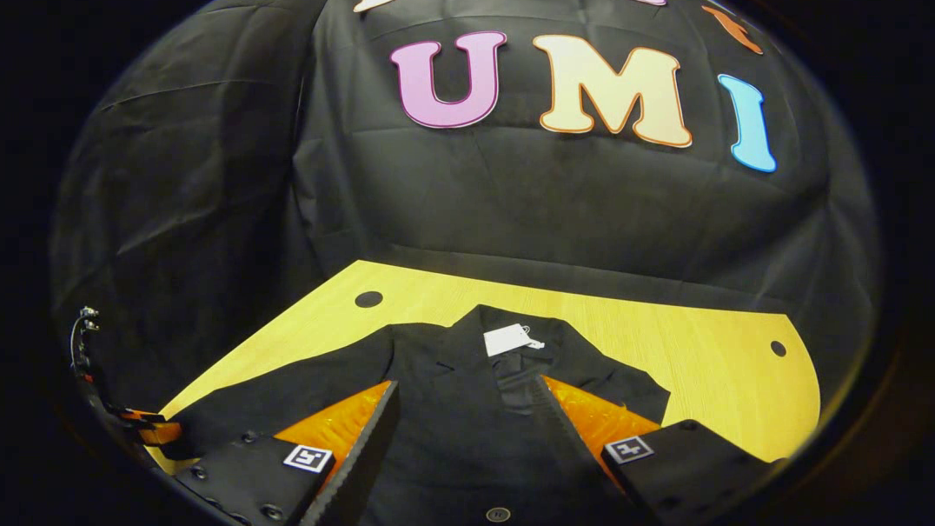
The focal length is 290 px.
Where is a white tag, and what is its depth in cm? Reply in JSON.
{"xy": [508, 337], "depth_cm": 42.0}
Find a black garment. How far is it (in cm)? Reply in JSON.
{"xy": [469, 463], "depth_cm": 22.8}
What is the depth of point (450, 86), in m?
0.540
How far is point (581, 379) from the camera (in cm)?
31.7
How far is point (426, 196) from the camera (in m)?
0.731
